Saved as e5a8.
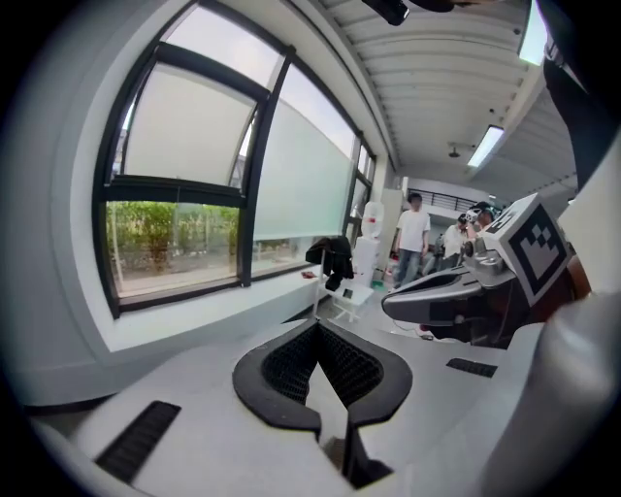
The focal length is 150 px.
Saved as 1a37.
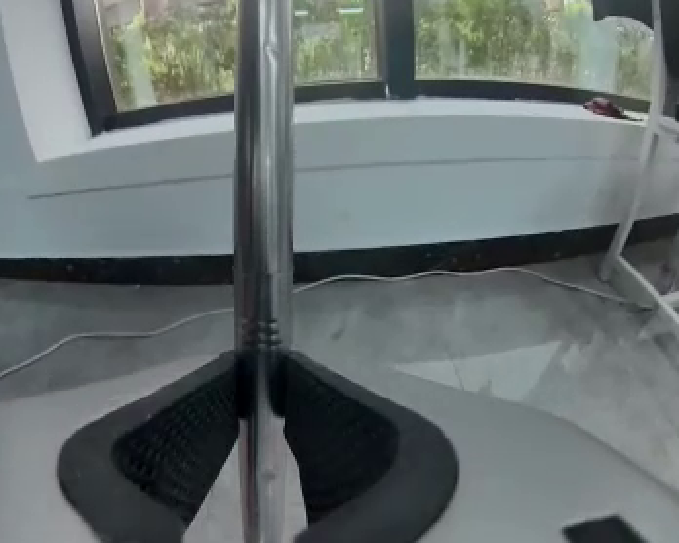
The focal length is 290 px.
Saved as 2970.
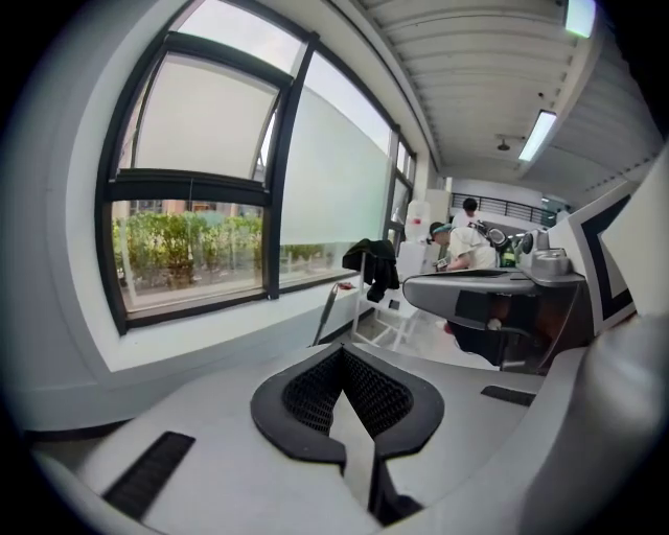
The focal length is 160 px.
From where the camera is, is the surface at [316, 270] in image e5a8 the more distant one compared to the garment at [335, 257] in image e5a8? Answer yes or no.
yes

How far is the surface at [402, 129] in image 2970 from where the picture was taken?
around 1.85 m

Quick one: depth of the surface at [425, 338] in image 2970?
around 1.34 m

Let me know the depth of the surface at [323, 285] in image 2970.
around 1.38 m

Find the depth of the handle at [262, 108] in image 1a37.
around 0.09 m

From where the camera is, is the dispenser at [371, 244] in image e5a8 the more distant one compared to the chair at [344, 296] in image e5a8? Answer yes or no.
yes

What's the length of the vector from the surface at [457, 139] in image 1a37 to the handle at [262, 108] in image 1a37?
around 0.57 m

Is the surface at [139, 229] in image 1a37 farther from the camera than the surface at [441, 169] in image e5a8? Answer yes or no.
no

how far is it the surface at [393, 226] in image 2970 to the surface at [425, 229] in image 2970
around 0.81 m

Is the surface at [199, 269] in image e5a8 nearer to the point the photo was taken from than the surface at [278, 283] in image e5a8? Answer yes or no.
yes

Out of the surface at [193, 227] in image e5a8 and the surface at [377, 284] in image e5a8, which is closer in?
the surface at [193, 227] in image e5a8

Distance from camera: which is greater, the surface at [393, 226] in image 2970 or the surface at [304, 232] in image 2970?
the surface at [393, 226] in image 2970

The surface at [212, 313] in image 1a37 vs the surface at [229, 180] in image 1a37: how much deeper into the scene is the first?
around 0.09 m

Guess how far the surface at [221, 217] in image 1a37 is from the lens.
around 0.59 m

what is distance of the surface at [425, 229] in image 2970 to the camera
around 1.57 m

